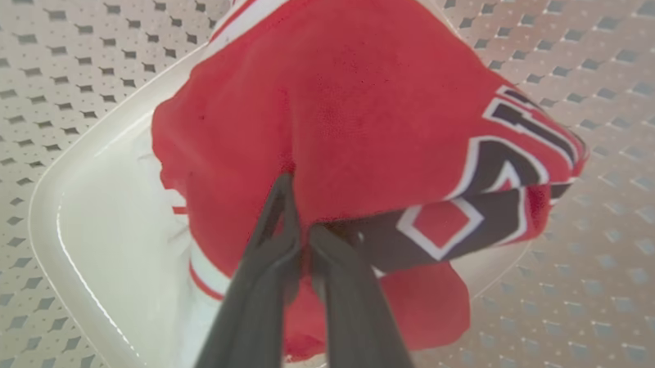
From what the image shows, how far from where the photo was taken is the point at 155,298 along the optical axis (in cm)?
23.6

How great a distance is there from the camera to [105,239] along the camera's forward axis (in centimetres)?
22.9

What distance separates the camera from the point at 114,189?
0.227 metres

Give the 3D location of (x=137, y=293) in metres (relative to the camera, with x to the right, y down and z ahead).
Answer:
(-0.110, 0.063, 0.233)

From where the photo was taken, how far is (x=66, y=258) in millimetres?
214

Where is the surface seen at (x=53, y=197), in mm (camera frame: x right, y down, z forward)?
(-149, 8, 213)

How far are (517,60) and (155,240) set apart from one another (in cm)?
21.5

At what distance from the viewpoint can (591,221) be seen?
194 mm

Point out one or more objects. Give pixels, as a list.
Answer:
- jersey (367, 88)

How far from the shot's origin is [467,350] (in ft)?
0.668

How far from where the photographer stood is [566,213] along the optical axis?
209 mm

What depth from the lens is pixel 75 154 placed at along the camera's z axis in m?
0.216
